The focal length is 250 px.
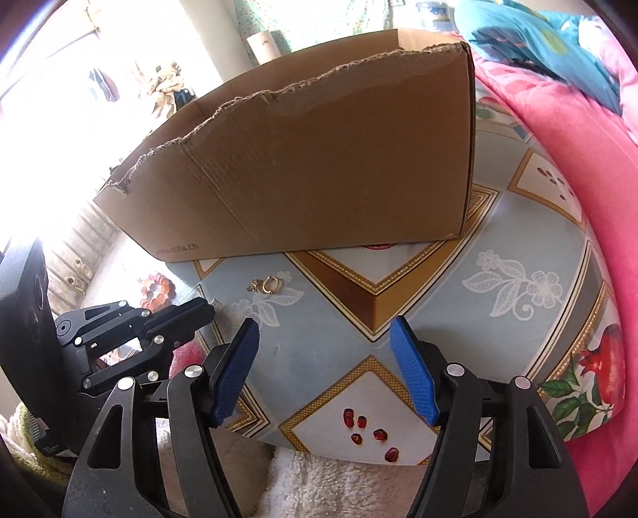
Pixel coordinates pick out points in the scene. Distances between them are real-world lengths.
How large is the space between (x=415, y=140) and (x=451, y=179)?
2.8 cm

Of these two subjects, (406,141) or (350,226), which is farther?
(350,226)

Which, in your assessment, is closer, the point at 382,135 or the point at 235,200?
the point at 382,135

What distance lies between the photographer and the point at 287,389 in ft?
0.40

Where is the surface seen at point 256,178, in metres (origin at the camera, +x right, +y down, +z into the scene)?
(-0.035, -0.043, 0.117)

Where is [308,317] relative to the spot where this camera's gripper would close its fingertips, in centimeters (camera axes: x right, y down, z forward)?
(-1.1, -0.4, 1.3)

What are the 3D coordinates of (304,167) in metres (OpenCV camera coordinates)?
(-0.010, -0.044, 0.109)

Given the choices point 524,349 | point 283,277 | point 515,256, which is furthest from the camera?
point 283,277

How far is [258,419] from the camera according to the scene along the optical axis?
0.376ft

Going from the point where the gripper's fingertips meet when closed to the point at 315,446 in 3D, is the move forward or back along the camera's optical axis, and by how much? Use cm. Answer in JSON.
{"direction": "back", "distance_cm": 3.0}

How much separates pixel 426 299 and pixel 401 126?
0.09 metres

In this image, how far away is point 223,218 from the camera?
15.0 cm

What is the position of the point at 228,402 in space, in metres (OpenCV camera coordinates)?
(-0.034, 0.048, 0.070)

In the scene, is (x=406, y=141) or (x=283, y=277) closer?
(x=406, y=141)

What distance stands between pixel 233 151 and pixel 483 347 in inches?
6.01

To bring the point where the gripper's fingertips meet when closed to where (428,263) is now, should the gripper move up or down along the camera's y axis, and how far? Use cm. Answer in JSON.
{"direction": "up", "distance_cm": 3.6}

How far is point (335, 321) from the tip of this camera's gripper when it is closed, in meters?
0.008

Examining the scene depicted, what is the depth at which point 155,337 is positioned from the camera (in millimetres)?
122

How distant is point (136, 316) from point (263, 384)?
101 mm

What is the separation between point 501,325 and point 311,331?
104 mm

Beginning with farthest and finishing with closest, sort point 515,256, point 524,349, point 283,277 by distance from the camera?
point 283,277
point 515,256
point 524,349

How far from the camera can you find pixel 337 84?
0.07 meters

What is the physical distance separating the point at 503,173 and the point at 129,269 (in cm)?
42.3

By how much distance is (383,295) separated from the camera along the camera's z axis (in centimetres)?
13.5

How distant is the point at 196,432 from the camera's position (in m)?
0.05

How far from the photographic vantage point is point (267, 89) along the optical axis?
0.25 metres

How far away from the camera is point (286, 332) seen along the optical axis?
0.14m
